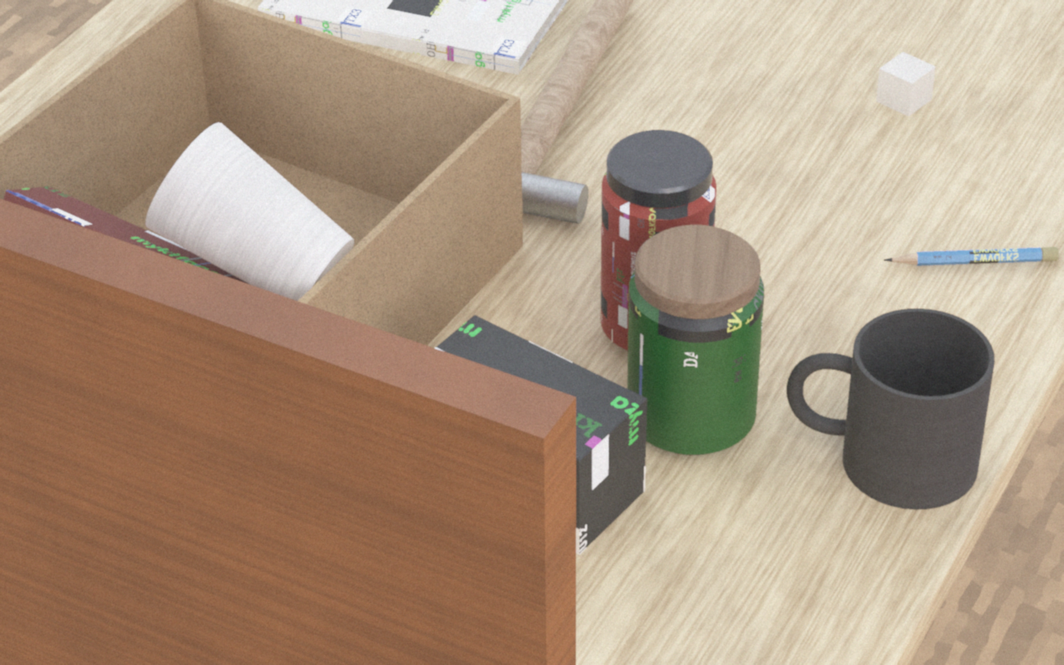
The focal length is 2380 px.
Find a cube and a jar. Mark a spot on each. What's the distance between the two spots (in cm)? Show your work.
Cube: pixel (905, 84), depth ~ 168.3 cm
Jar: pixel (696, 337), depth ~ 136.3 cm
Offset in the image plane ~ 24.7 cm
Depth offset = 168.3 - 136.3 = 32.0 cm
Total distance = sqrt(offset in the image plane**2 + depth offset**2) = sqrt(24.7**2 + 32.0**2) = 40.4 cm
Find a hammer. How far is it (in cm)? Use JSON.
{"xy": [557, 110], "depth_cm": 166.8}
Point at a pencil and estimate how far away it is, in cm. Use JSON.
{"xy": [978, 256], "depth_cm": 156.2}
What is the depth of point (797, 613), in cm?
133.2
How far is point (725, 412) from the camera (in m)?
1.406
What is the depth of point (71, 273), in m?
0.739
